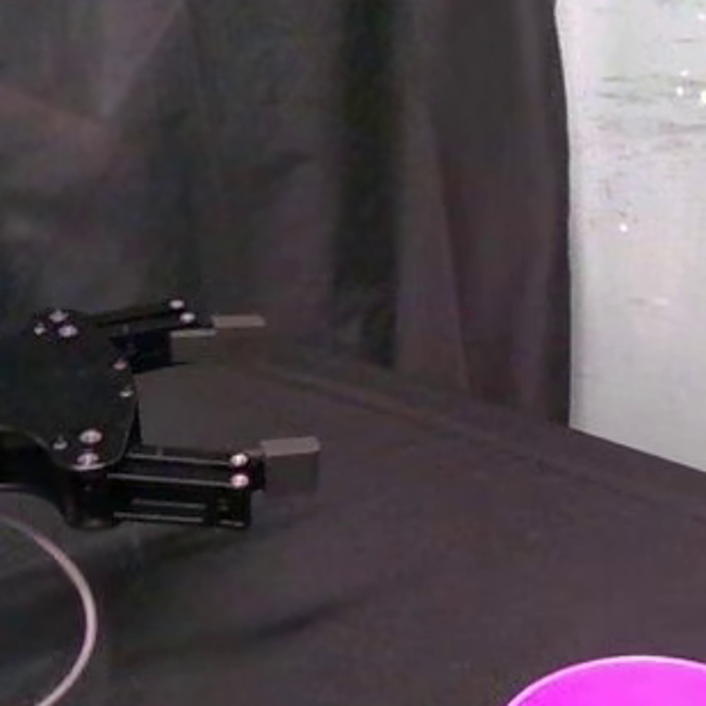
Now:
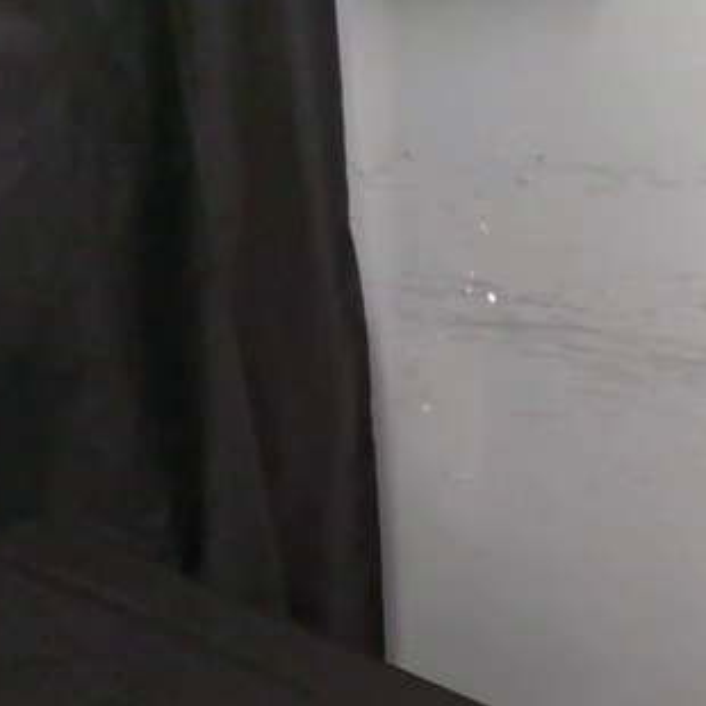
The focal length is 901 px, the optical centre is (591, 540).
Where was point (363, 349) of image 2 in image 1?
[562, 161]
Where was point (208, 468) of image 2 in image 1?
[405, 285]
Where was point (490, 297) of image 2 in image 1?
[704, 97]
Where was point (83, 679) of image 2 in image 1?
[322, 449]
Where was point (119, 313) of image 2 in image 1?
[327, 111]
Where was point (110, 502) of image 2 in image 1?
[313, 313]
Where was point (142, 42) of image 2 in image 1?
out of view
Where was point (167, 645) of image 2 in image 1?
[397, 425]
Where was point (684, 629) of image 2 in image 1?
out of view
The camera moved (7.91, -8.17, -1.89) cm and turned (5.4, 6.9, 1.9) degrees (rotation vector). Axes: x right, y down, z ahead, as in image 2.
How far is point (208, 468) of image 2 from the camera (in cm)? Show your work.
In image 1: (405, 285)
Lens distortion: small
With the camera's turn undone = (405, 285) rotated by (-5.4, -6.9, -1.9) degrees = (287, 376)
Disparity in y = 376 − 468 = -92 px
Pixels from centre = 376 − 540 = -164 px
Depth = (focal length × move down − pixels from centre × move ahead) / disparity = (901 × (-8.17) − (-164) × (-1.89)) / (-92) = (-7361.17 − 309.96) / (-92) = -7671.13 / (-92) = 83.4 cm
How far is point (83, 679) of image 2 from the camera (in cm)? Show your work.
In image 1: (322, 449)
Lens distortion: small
With the camera's turn undone = (322, 449) rotated by (-5.4, -6.9, -1.9) degrees = (199, 543)
Disparity in y = 543 − 679 = -136 px
Pixels from centre = 543 − 540 = 3 px
Depth = (focal length × move down − pixels from centre × move ahead) / disparity = (901 × (-8.17) − 3 × (-1.89)) / (-136) = (-7361.17 − (-5.67)) / (-136) = -7355.5 / (-136) = 54.1 cm
